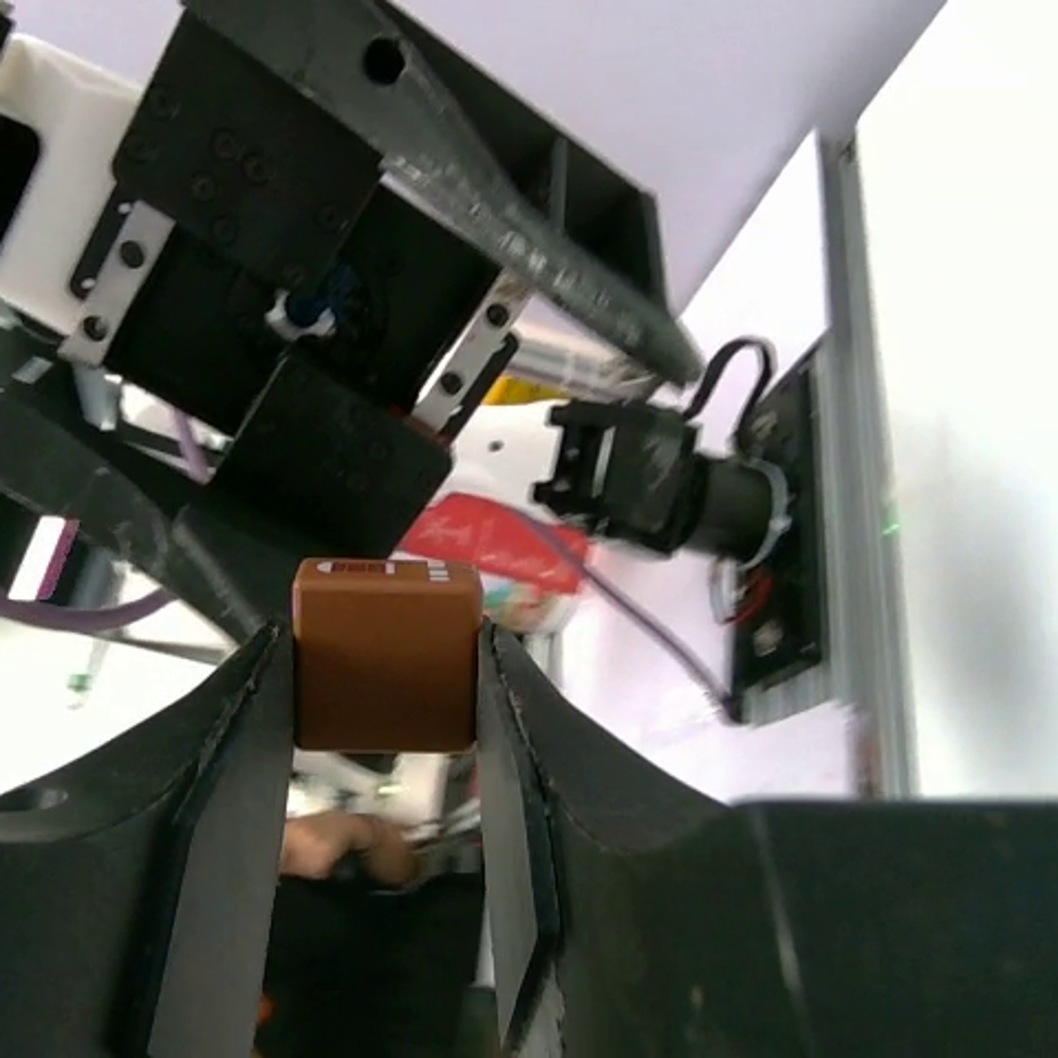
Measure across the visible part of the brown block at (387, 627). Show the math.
Actual size ≈ 3.1 cm
Endpoints: (387, 560), (387, 750)
Apparent size = 750 − 560 = 190 px
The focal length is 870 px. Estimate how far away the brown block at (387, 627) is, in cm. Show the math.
Depth = focal length × actual size / apparent size = 870 × 3.1 / 190 = 14.2 cm
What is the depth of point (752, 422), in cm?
60.0
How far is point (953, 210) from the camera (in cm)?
44.7
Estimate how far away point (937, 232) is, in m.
0.455
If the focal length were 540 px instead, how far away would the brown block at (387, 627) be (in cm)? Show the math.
Depth = focal length × actual size / apparent size = 540 × 3.1 / 190 = 8.8 cm
